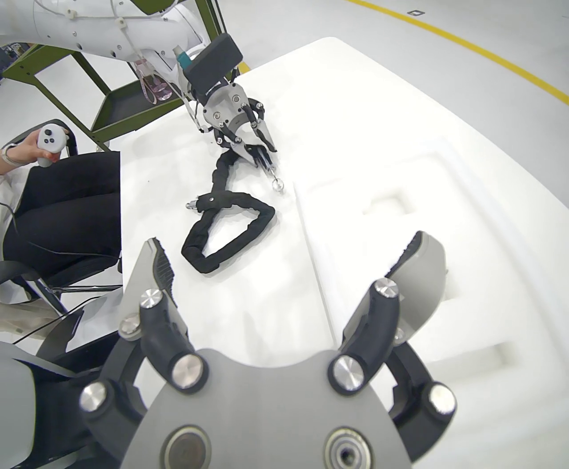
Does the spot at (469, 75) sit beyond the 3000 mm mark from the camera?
no

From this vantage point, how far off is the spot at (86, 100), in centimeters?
Approximately 210.5 cm.

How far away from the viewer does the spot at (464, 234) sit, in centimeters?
I'd estimate 21.6 cm.

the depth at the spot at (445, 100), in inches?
Its depth is about 45.4 in.

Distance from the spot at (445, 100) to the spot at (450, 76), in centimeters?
Roughly 25.6 cm in a straight line.

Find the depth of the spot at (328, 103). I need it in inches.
It's 15.8 in away.

